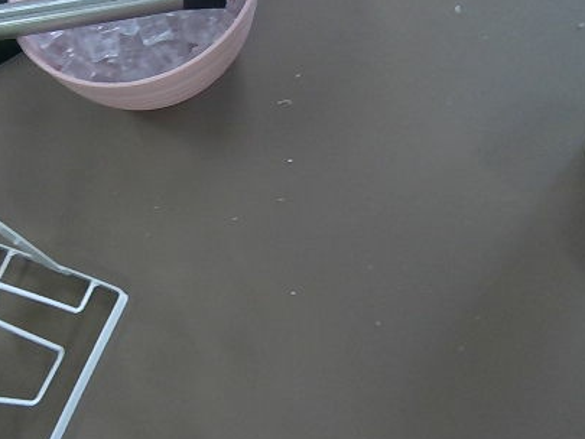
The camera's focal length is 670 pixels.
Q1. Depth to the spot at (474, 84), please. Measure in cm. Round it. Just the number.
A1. 58

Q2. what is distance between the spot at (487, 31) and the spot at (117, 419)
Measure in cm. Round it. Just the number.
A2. 44

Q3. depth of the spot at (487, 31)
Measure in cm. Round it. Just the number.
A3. 60

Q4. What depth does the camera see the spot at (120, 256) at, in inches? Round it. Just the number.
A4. 20

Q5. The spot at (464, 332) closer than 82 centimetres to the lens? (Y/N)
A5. Y

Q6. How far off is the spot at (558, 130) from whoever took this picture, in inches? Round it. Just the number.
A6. 22

